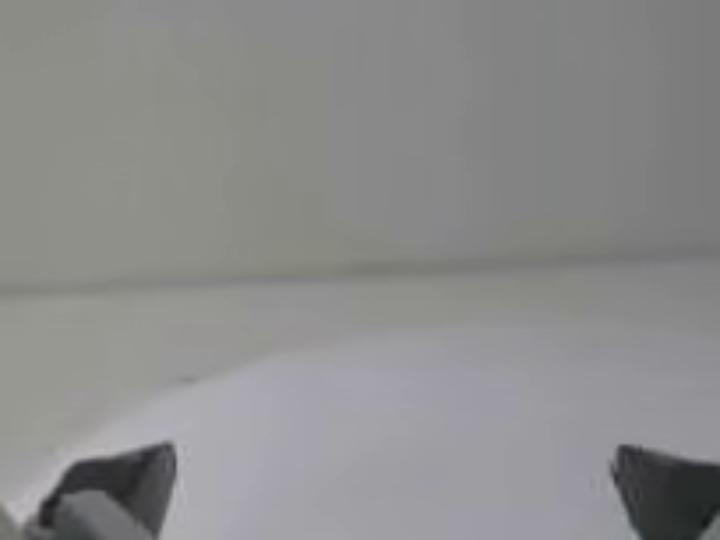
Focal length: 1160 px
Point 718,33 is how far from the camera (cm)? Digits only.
65
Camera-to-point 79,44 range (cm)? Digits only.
64
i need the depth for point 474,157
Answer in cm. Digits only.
67
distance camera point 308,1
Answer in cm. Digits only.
64
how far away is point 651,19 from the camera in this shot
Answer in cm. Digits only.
65
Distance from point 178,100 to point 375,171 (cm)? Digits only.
12
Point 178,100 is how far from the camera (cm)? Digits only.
66
